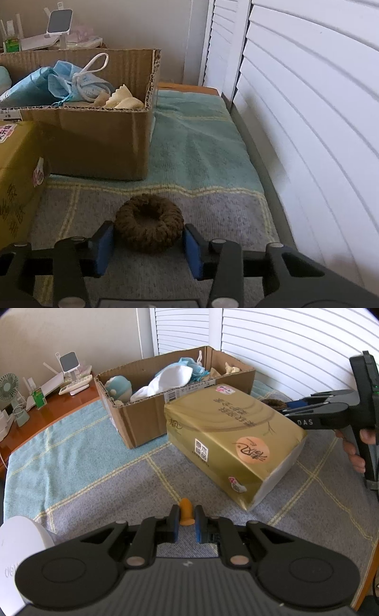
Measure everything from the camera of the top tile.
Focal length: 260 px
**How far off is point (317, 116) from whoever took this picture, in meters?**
0.174 meters

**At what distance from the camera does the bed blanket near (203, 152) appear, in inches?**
9.4 inches

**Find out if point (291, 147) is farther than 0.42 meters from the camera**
no

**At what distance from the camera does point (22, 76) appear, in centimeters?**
25.8 centimeters

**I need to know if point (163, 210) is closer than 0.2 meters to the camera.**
yes

